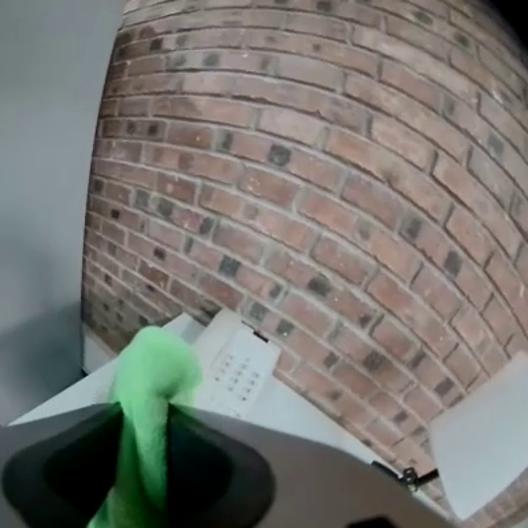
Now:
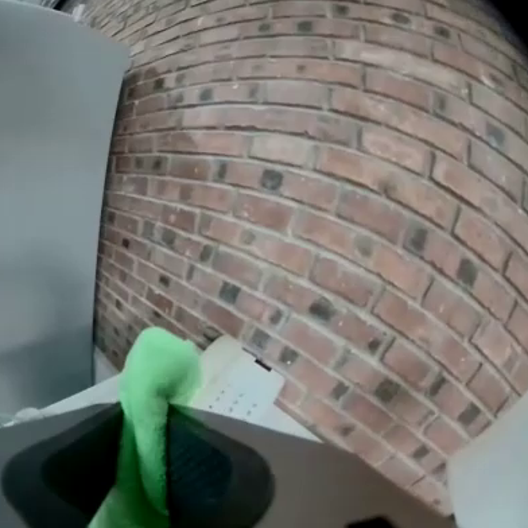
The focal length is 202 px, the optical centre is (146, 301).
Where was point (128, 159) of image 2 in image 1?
[118, 123]
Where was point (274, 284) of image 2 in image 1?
[275, 260]
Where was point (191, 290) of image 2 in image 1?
[189, 263]
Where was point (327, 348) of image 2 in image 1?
[322, 321]
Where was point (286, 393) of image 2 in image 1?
[281, 363]
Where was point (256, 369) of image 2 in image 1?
[254, 341]
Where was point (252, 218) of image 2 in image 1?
[257, 193]
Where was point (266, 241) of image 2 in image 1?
[269, 217]
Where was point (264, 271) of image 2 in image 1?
[266, 246]
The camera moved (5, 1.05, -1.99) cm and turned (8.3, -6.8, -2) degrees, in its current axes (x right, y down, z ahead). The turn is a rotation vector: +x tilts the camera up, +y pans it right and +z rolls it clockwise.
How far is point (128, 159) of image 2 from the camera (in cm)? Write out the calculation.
In image 1: (118, 123)
Lens distortion: too large to triangulate
Depth by eye ≈ 53.5 cm
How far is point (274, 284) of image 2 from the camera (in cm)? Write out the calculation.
In image 1: (275, 260)
Lens distortion: too large to triangulate
Depth by eye ≈ 34.3 cm
